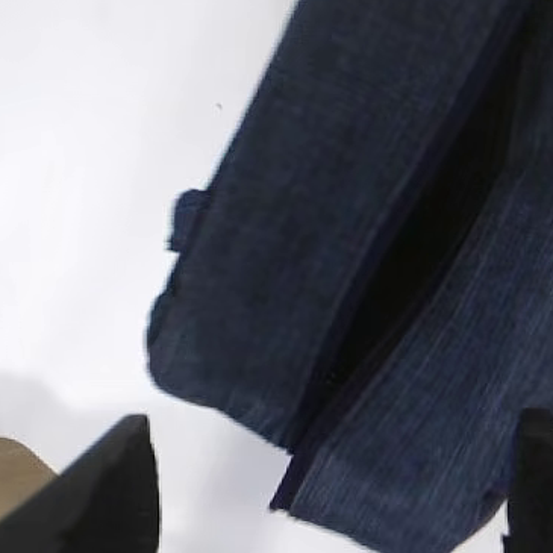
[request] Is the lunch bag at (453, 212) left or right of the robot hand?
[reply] Right
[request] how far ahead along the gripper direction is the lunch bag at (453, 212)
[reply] 9.1 centimetres
